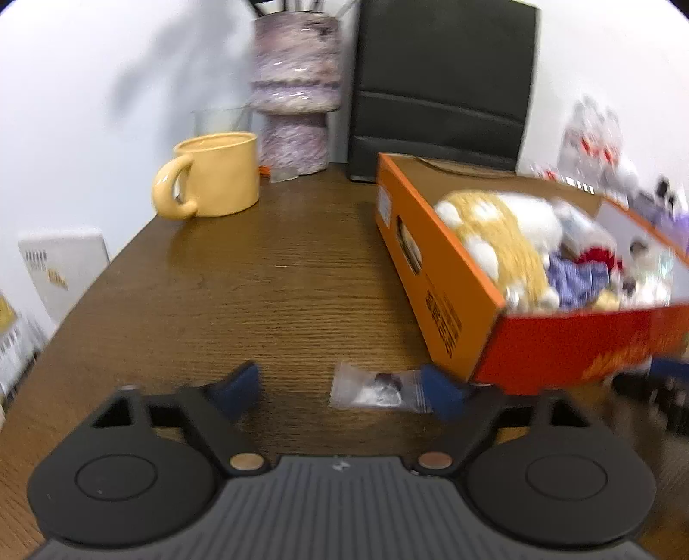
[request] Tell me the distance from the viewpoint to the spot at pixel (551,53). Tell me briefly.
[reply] The spot at pixel (551,53) sits 15.0 inches from the camera.
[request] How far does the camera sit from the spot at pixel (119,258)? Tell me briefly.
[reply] The depth at the spot at pixel (119,258) is 10.0 inches.
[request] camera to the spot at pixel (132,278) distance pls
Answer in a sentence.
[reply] Relative to the camera, the spot at pixel (132,278) sits at a depth of 9.0 inches.
